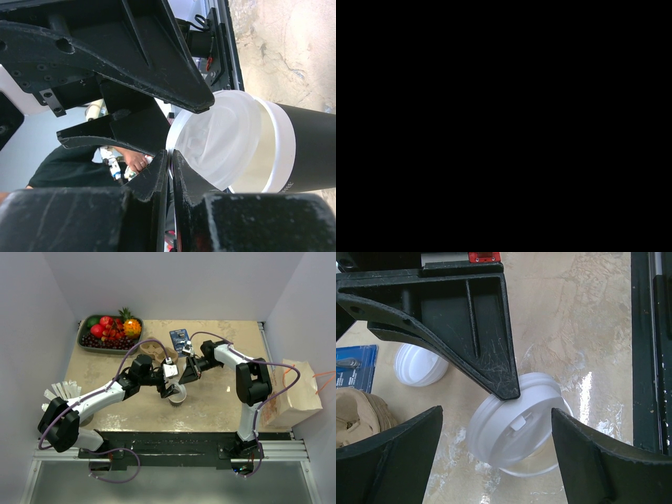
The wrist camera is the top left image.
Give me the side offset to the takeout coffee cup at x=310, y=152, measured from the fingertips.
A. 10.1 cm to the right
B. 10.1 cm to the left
A
